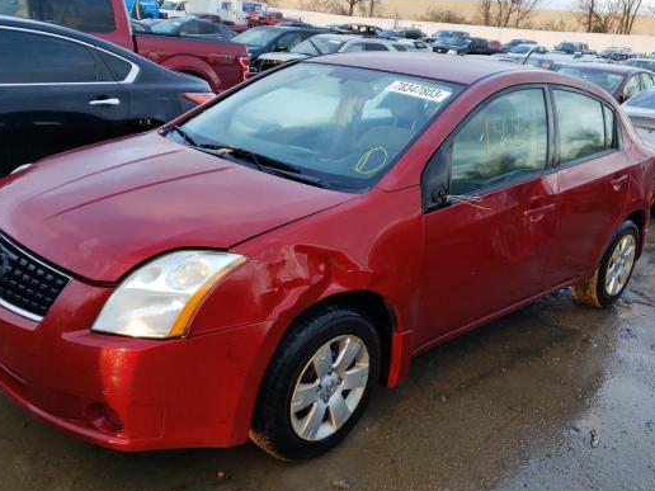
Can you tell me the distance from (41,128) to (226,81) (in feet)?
16.9

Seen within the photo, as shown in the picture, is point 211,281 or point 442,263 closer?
point 211,281

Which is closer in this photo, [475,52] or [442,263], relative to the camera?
[442,263]

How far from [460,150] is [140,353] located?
181 centimetres

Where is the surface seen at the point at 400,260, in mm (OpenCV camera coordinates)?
(316, 66, 2956)

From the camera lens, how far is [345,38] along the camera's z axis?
16.3m

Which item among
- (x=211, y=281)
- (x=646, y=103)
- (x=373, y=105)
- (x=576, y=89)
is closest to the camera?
(x=211, y=281)

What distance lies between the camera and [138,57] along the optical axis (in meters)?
5.96

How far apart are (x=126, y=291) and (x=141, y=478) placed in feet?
2.88

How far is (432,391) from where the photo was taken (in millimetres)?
3646

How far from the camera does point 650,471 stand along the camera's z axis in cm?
315

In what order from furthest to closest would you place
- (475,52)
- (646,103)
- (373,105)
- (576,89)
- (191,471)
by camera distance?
(475,52) > (646,103) > (576,89) > (373,105) > (191,471)

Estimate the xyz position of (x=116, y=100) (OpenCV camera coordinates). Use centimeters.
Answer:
(-172, -118, 568)

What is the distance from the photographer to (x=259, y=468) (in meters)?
2.88

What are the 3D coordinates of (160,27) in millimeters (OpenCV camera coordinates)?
(-5186, -6790, 21620)

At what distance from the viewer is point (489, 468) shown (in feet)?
10.0

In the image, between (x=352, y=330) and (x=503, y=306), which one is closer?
(x=352, y=330)

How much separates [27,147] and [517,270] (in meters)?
3.73

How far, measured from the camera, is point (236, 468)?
2.87 metres

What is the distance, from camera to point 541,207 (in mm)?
3755

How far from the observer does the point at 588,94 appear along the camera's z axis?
4.32 metres

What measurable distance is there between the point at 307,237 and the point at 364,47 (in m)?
14.4

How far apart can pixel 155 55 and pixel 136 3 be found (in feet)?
74.6
